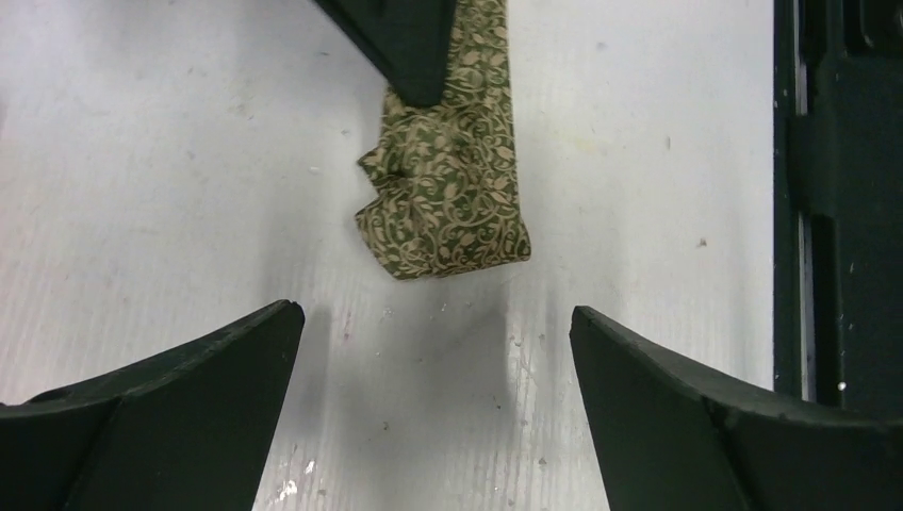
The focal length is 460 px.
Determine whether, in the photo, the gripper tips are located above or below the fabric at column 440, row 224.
below
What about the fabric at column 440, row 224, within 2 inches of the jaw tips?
yep
